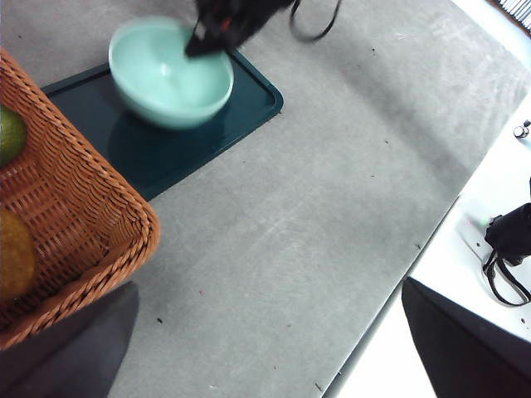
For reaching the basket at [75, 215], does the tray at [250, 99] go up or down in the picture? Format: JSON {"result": "down"}
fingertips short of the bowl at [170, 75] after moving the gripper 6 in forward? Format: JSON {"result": true}
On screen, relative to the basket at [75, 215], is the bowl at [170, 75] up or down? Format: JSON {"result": "up"}
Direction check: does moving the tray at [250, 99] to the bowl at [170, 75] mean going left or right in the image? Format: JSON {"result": "left"}
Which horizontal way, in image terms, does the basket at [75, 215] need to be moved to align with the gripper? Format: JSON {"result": "right"}
